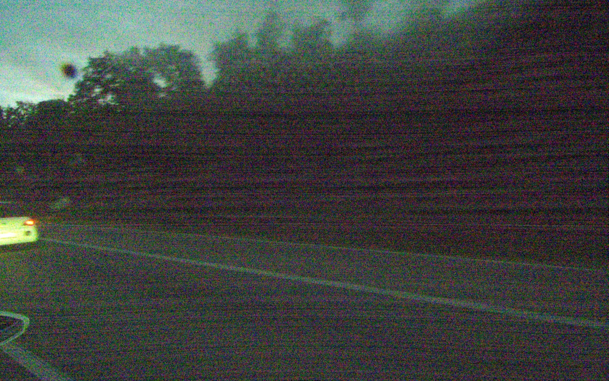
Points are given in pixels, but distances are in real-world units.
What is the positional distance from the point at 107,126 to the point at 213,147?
15982 mm

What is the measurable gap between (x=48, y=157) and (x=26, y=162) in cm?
685

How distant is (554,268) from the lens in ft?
22.0

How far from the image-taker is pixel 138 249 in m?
9.31

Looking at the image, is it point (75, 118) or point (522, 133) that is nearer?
point (522, 133)

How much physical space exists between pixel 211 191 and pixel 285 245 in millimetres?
11412

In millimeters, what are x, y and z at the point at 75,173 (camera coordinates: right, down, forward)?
(-22365, -2124, 30416)

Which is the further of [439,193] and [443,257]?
[439,193]

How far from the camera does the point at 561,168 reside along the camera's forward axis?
10.7 meters

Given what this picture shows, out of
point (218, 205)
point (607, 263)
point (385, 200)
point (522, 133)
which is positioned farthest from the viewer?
point (218, 205)

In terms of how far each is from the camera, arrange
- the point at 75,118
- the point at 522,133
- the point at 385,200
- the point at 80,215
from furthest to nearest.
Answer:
the point at 75,118 > the point at 80,215 > the point at 385,200 > the point at 522,133

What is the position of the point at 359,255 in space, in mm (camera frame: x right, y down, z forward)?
(1456, 1514, 8256)

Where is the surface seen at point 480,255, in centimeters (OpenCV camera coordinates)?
(449, 145, 798)

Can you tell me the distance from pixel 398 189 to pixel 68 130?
36805 millimetres

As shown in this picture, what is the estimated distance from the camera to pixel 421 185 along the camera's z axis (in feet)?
44.2

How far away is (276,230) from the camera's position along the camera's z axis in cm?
1236

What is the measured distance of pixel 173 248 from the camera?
9.64m

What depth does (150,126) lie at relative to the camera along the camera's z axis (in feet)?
82.7

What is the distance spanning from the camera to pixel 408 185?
1379 cm

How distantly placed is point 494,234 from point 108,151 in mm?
30230

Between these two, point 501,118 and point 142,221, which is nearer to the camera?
point 501,118

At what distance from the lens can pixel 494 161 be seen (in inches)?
467

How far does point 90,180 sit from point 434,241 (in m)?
31.3
